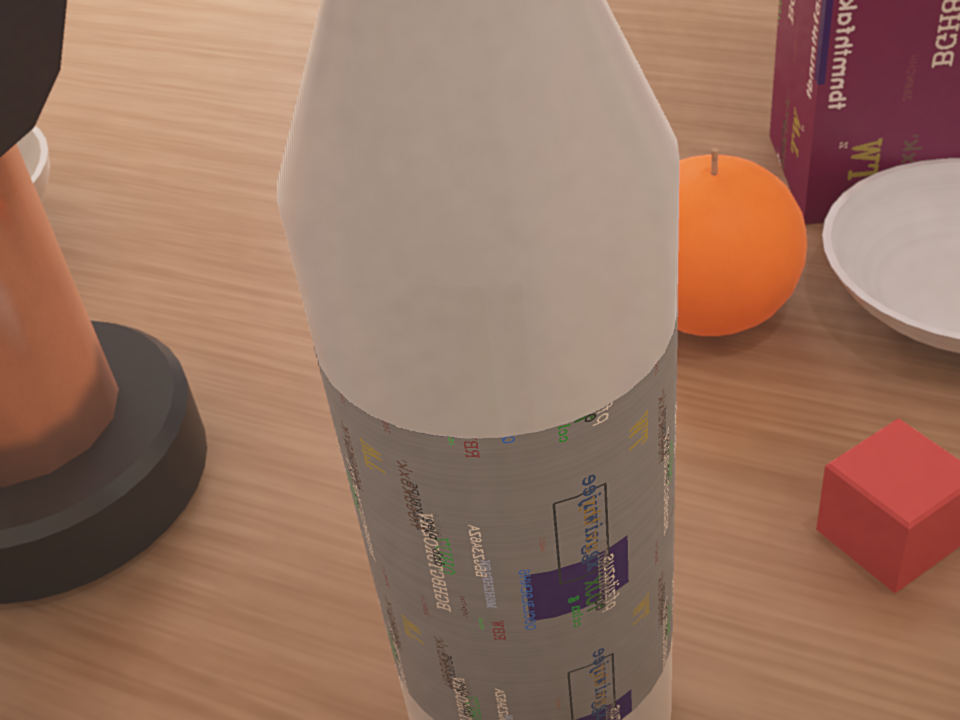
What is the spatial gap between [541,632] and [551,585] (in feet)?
0.053

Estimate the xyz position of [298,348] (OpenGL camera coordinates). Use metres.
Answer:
(-0.074, 0.005, -0.478)

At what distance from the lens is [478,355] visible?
20.5cm

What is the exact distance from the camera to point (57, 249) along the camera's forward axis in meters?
0.373

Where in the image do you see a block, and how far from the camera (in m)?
[893, 504], 0.346 m

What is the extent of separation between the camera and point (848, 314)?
460 mm

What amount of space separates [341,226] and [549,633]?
0.359ft

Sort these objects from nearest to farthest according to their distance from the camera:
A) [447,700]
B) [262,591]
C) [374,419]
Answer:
[374,419] < [447,700] < [262,591]

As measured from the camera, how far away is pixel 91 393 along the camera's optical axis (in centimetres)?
39.2

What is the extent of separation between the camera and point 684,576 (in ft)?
1.228

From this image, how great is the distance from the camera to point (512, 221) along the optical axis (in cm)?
19.1

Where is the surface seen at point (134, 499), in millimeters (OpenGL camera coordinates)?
(-114, -46, -387)

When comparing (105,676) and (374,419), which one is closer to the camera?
(374,419)

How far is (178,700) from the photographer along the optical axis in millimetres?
359

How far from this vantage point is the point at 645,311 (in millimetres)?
216

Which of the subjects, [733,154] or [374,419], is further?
[733,154]

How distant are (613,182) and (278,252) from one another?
351 mm

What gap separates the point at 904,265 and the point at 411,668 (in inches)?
11.21
